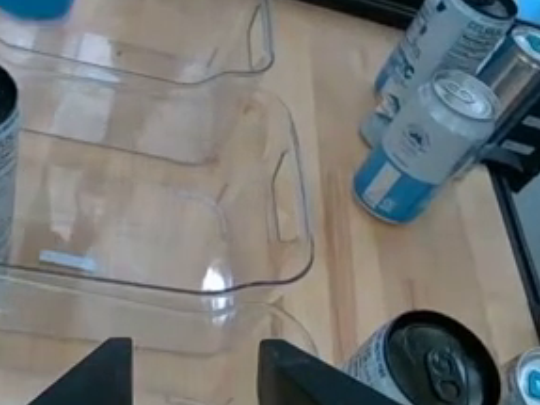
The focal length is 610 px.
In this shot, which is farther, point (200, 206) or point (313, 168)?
point (313, 168)

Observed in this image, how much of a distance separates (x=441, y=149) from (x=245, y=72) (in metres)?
0.21

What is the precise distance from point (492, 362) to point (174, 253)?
242mm

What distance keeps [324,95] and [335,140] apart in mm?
66

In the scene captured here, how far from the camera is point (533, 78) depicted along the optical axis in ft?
1.88

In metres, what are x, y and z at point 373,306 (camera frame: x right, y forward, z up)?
(0.079, 0.500, -0.082)

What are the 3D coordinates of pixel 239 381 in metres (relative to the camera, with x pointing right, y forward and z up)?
(-0.020, 0.410, -0.121)

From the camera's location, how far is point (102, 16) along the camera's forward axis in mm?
622

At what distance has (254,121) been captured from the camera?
0.60m

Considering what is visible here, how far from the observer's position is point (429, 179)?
20.87 inches

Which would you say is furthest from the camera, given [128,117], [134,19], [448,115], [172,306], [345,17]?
[345,17]

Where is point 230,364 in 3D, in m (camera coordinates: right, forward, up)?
(-0.027, 0.414, -0.111)

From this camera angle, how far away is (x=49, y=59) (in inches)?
21.65

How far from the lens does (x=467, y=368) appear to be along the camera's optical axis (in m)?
0.28

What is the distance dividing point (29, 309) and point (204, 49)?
0.36 metres

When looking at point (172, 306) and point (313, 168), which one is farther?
point (313, 168)

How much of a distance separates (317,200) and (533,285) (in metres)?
0.20

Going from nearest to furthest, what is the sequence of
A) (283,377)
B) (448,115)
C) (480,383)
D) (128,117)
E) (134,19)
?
1. (283,377)
2. (480,383)
3. (448,115)
4. (128,117)
5. (134,19)

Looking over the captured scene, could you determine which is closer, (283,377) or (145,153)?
(283,377)

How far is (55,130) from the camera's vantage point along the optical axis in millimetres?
494

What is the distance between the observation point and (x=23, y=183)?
0.45 m

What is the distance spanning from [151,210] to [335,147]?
21.3cm

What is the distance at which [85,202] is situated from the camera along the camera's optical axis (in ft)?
1.50
